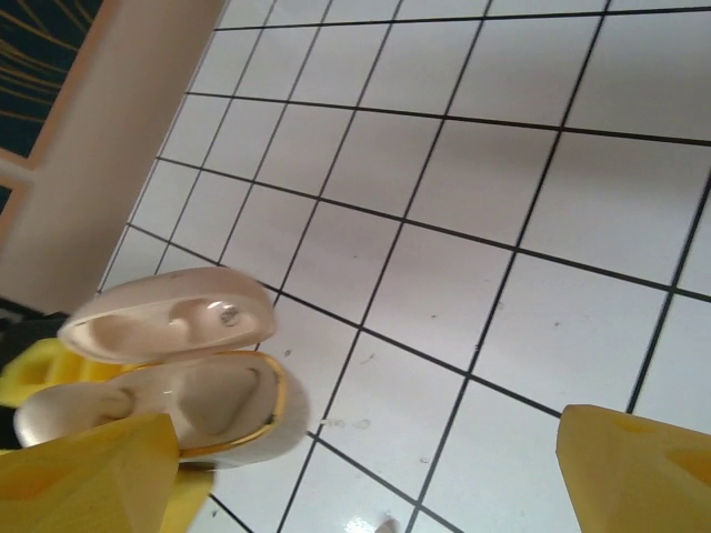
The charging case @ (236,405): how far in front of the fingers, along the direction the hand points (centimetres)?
0.6cm

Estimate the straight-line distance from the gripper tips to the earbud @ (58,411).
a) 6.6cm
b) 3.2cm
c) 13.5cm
a

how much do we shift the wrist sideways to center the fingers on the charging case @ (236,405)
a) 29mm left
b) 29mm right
a

